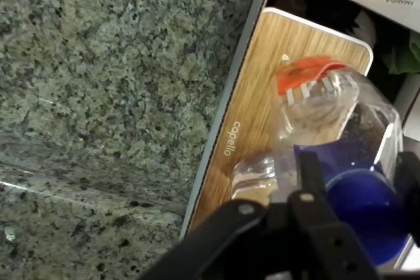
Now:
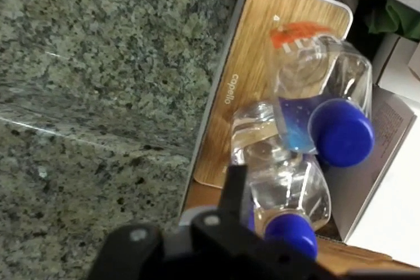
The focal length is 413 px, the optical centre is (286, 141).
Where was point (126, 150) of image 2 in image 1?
[109, 208]
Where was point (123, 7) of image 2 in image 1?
[114, 47]
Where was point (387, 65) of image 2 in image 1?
[411, 110]
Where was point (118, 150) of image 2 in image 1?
[99, 208]
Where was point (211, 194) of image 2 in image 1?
hidden
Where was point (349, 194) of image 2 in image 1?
hidden
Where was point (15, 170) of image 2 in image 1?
out of view
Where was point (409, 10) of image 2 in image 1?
out of view
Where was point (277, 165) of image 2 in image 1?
hidden
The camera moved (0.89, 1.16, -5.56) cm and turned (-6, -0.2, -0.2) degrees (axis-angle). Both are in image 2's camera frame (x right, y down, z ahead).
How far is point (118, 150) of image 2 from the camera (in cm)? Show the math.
Match in image 1: (99, 208)
Lens distortion: small
Without the rotation = (99, 208) rotated by (6, 0.2, 0.2) degrees = (103, 163)
Shift in x = 103 - 118 = -15 px
Pixels from centre = 103 - 286 = -183 px
Depth = (focal length * move right - pixels from centre * move ahead) / shift = (413 * 0.89 - (-183) * (-5.56)) / (-15) = (367.57 - 1017.48) / (-15) = -649.91 / (-15) = 43.3 cm
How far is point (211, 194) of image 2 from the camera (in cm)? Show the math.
Match in image 1: hidden, so can't triangulate
Depth by eye ~ 40.2 cm
